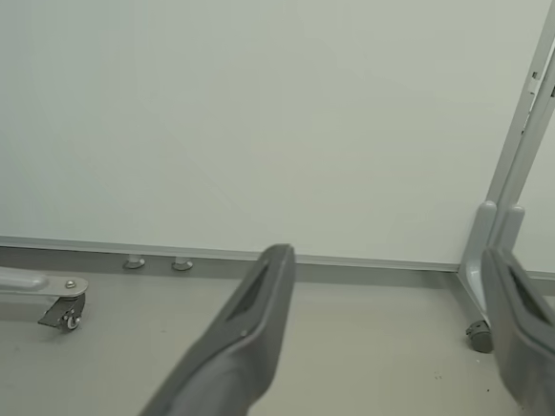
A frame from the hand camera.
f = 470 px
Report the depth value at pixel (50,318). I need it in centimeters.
77.4 centimeters

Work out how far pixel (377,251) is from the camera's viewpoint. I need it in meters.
0.932 meters

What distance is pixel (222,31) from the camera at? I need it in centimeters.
74.8 centimeters

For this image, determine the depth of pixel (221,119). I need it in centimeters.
80.9 centimeters

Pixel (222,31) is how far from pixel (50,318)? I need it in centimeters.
50.8 centimeters

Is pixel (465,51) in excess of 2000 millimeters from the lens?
No

